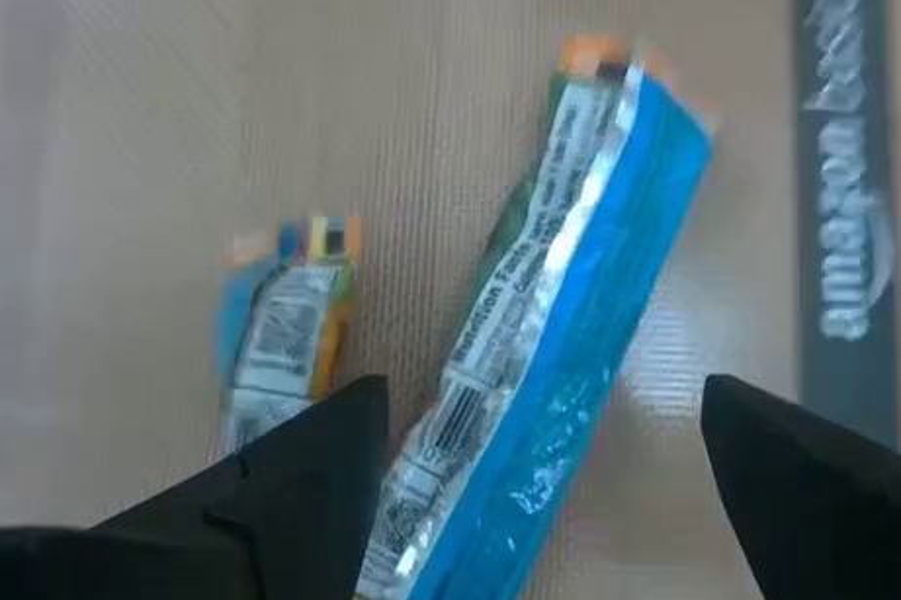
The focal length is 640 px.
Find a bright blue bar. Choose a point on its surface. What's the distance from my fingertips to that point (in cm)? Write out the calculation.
Where the fingertips would meet: at (546, 398), depth: about 10.9 cm
Bright blue bar: at (565, 327), depth: about 12.7 cm
Ahead = object depth - fingertip depth = 12.7 - 10.9 = 1.8 cm
Right of the fingertips: about 0.6 cm
Down from the fingertips: about -1.1 cm
Straight-line distance = sqrt(ahead^2 + right^2 + down^2) = sqrt(1.8^2 + 0.6^2 + (-1.1)^2) = 2.2 cm
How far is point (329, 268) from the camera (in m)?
0.137
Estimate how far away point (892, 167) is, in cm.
15.6
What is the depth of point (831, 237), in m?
0.153
